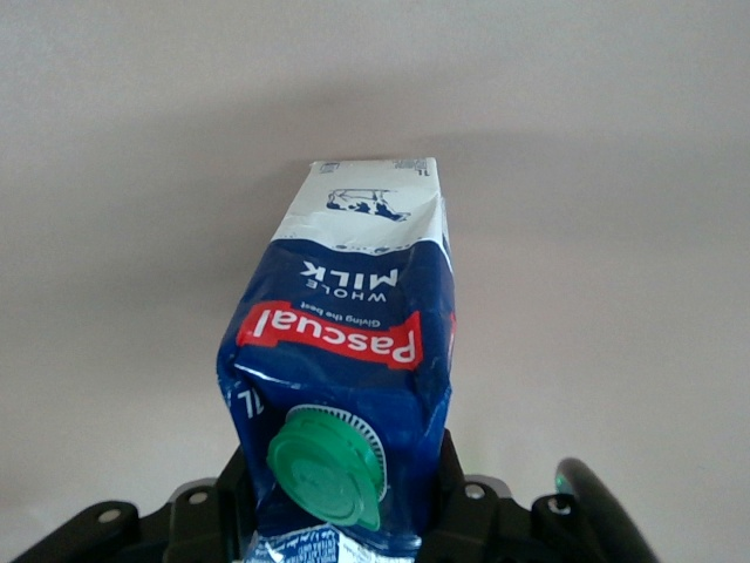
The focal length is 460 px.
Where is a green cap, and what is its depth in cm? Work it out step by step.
Location: (324, 463)
Edge pixels: (278, 433), (378, 503)
Size in the image = √((378 - 278)² + (503 - 433)²) = 122 px
True size ≈ 3.0 cm
Depth = focal length · true size / size in the image = 460 · 3.0 / 122 = 11.3 cm
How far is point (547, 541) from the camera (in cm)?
9.9
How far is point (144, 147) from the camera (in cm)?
35.1
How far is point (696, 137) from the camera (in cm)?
33.4
